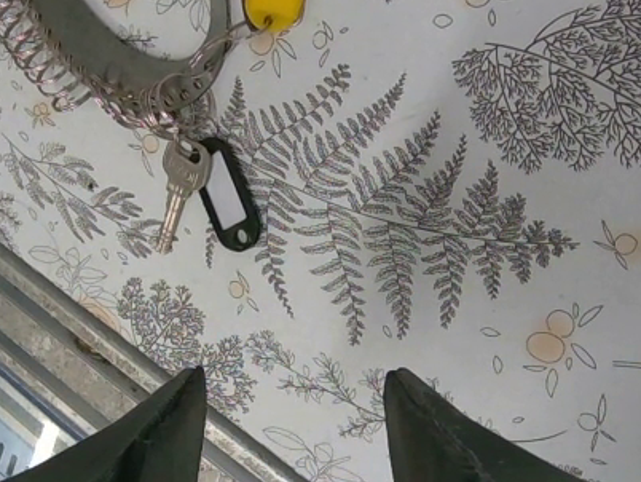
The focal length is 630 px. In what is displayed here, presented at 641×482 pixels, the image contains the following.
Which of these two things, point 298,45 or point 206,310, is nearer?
point 298,45

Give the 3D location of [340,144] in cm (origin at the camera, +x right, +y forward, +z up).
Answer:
(0.7, 24.0, 3.6)

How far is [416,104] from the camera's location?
22.7 cm

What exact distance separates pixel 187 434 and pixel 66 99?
0.216 m

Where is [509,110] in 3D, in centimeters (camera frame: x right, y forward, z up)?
(6.3, 21.6, 4.3)

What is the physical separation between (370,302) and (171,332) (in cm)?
9.8

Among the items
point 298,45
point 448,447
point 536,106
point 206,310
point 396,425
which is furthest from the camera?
point 206,310

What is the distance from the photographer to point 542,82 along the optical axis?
0.211m

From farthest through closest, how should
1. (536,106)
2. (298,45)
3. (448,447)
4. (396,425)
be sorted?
(298,45) → (536,106) → (396,425) → (448,447)

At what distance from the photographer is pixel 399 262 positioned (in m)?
0.237

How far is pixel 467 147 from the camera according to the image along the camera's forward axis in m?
0.222

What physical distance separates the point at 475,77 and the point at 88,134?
17.2 centimetres

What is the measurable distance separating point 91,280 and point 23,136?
77mm

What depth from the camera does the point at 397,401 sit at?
0.132 metres

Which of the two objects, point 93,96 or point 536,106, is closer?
point 536,106

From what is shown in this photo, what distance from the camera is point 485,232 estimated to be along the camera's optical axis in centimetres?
22.3

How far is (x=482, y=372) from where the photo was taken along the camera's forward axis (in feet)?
0.753

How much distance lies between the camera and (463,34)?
0.219 metres

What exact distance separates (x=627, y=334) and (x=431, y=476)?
0.464 ft

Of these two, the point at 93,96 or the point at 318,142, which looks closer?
the point at 318,142

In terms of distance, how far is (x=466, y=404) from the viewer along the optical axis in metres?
0.233

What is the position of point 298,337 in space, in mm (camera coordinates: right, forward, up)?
(-9, 257, -40)

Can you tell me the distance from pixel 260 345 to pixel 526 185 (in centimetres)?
12.4
